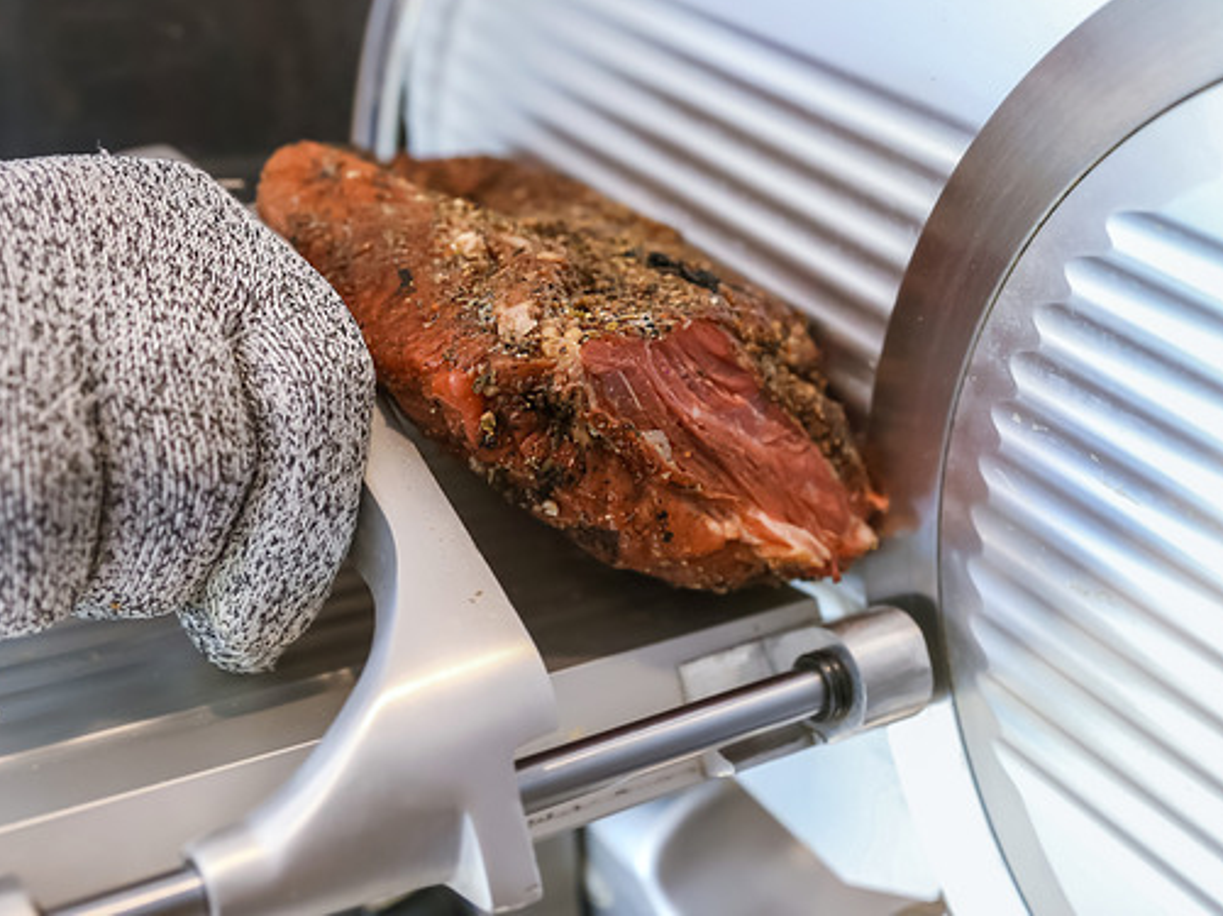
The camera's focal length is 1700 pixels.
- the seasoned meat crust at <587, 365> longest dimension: 180 millimeters.
